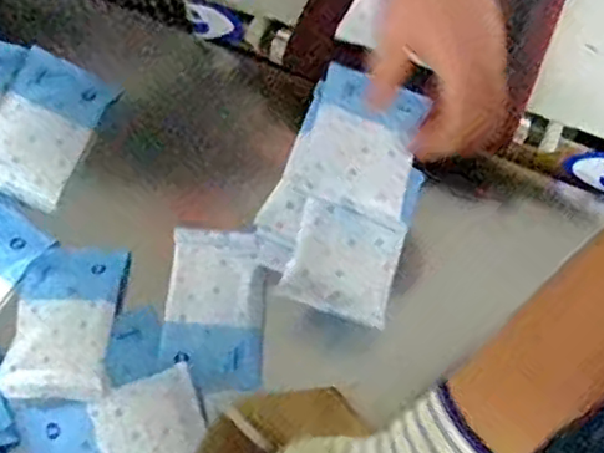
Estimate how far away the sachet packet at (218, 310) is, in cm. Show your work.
Opposite edges: (217, 231), (208, 393)
True size ≈ 13.5 cm
Size in pixels = sqrt((217 - 208)^2 + (393 - 231)^2) = 162 px
Focal length ≈ 770 px
Depth = focal length * true size / size in pixels = 770 * 13.5 / 162 = 64.2 cm
